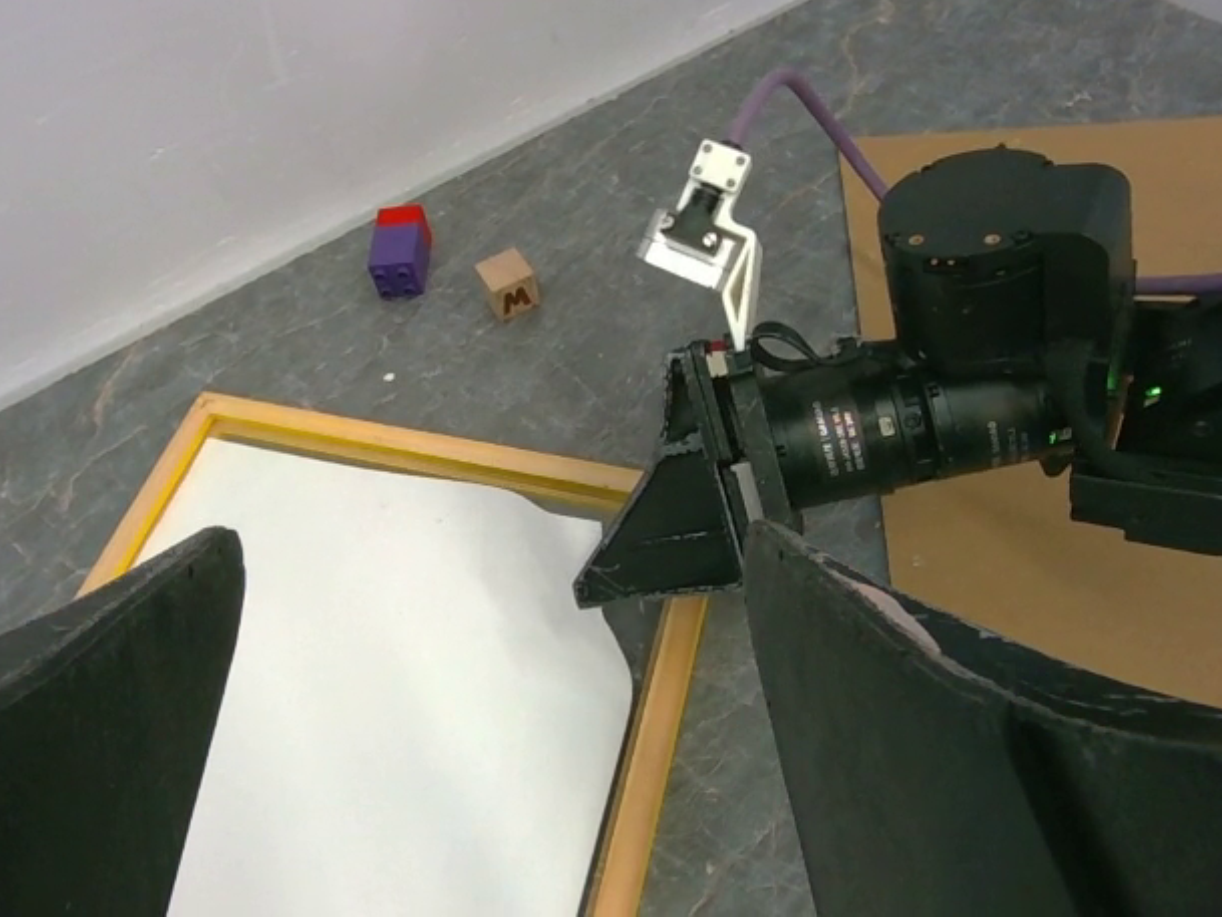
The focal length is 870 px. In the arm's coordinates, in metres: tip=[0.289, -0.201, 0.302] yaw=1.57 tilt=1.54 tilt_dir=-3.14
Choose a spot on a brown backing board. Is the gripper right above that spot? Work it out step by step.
Brown backing board: at (1198, 627)
Going straight down, the gripper lands at: (616, 876)
Offset right in the picture ≈ 0.269 m
Offset up in the picture ≈ 0.088 m
Picture right, in the arm's axes = (cos(yaw), sin(yaw)) = (cos(1.57), sin(1.57)) = (0.001, 1.000)
Picture up, in the arm's axes = (-sin(yaw), cos(yaw)) = (-1.000, 0.001)
Move = offset right × picture right + offset up × picture up = 0.269 × (0.001, 1.000) + 0.088 × (-1.000, 0.001) = (-0.088, 0.269) m
Target = tip + move = (0.289, -0.201) + (-0.088, 0.269) = (0.201, 0.068) m
Distance to move = √((-0.088)² + 0.269²) = 0.283 m
Lined up (within 0.02 m)? 0.283 ≥ 0.02, so no
